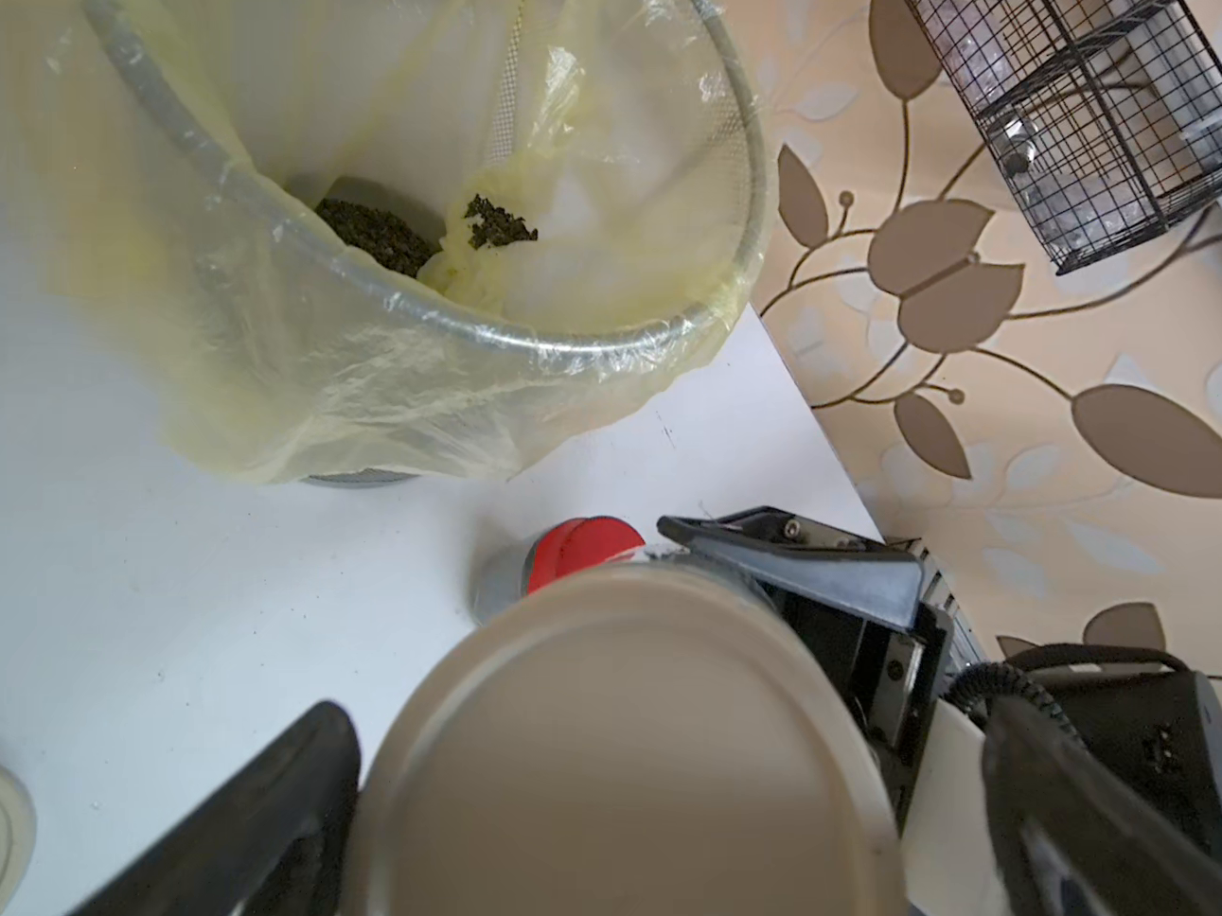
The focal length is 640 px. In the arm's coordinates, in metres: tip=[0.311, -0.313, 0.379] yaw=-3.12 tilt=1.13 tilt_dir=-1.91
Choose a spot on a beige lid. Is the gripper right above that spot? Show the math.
Beige lid: pixel (626, 781)
Going straight down, the gripper lands at: (672, 735)
Error right in the picture ≈ -0.010 m
Error up in the picture ≈ -0.005 m
Picture right, in the arm's axes = (cos(yaw), sin(yaw)) = (cos(-3.12), sin(-3.12)) = (-1.000, -0.022)
Picture up, in the arm's axes = (-sin(yaw), cos(yaw)) = (0.022, -1.000)
Move = error right * picture right + error up * picture up = -0.010 * (-1.000, -0.022) + (-0.005) * (0.022, -1.000) = (0.010, 0.005) m
New position = tip + move = (0.311, -0.313) + (0.010, 0.005) = (0.321, -0.308) m
Length of the move = sqrt(0.010^2 + 0.005^2) = 0.011 m
Lined up (within 0.02 m)? 0.011 < 0.02, so yes
